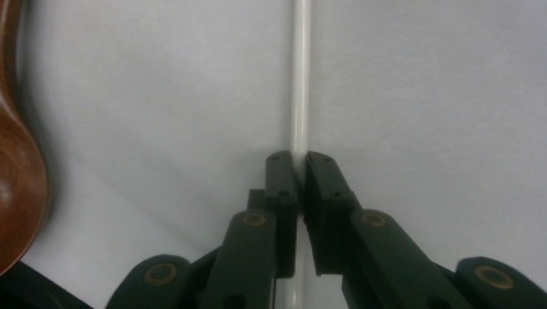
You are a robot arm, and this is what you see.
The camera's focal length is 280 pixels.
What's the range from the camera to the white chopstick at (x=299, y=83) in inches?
4.0 in.
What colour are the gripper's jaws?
Black or very dark.
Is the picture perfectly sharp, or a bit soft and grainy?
A bit soft and grainy.
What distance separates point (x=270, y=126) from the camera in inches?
4.2 in.
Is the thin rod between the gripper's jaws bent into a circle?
No, it's straight.
